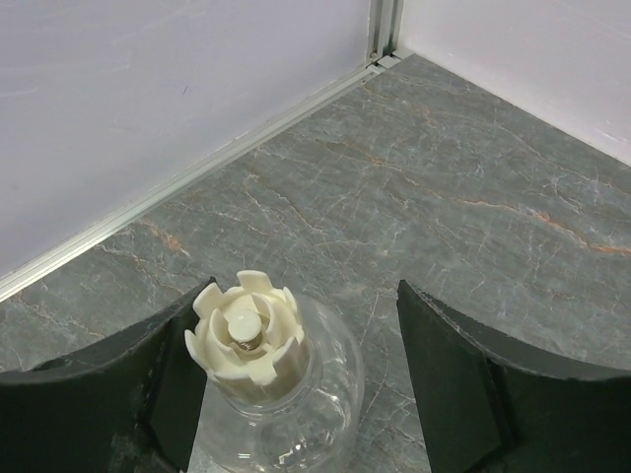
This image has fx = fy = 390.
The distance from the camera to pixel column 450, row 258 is 12.7 inches.
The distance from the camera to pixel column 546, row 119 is 16.7 inches.
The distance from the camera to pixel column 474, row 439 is 3.2 inches.
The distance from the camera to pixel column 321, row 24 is 18.2 inches.
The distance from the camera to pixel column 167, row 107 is 15.4 inches.
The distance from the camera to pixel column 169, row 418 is 3.8 inches.
